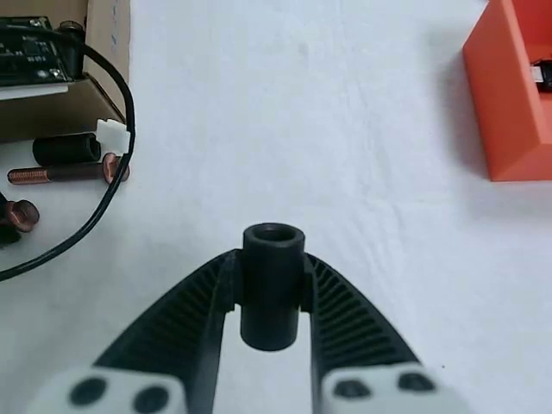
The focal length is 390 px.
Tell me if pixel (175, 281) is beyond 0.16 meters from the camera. yep
